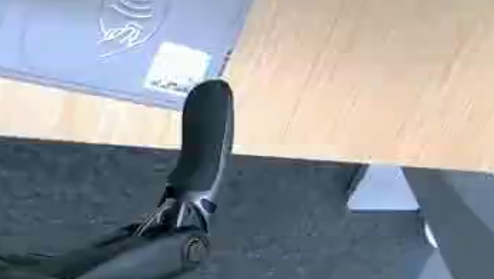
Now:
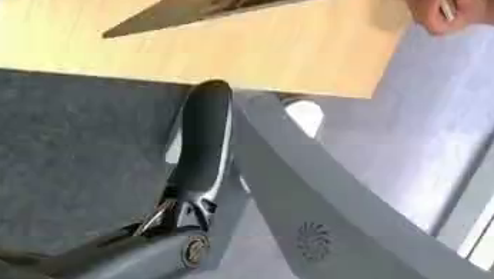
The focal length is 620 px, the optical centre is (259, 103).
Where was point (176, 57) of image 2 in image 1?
[409, 137]
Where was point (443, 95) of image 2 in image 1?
out of view
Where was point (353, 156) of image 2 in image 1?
out of view
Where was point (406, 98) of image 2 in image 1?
out of view
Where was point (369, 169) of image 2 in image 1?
out of view
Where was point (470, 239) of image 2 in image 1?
out of view
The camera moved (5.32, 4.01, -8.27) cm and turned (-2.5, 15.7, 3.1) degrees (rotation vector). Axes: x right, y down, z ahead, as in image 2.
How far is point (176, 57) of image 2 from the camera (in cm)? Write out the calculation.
Match in image 1: (409, 137)
Lens distortion: small
With the camera's turn undone = (409, 137) rotated by (2.5, -15.7, -3.1) degrees = (237, 106)
Disparity in x = 237 − 176 = 61 px
Pixels from centre = 237 − 259 = -22 px
Depth = (focal length × move right − pixels from centre × move ahead) / disparity = (620 × 5.32 − (-22) × (-8.27)) / 61 = (3298.4 − 181.94) / 61 = 3116.46 / 61 = 51.1 cm
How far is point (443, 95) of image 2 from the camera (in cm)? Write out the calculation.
Match in image 1: out of view, so can't triangulate
Depth by eye ≈ 302.3 cm
